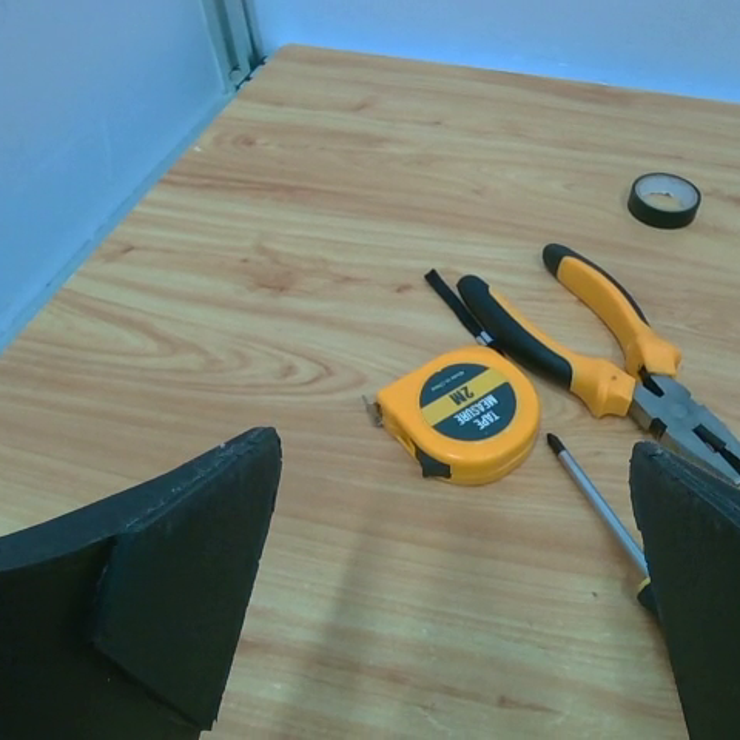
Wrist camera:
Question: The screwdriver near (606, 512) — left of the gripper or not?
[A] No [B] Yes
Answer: [A] No

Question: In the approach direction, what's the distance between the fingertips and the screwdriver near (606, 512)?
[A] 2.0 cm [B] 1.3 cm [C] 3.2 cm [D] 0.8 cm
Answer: [C] 3.2 cm

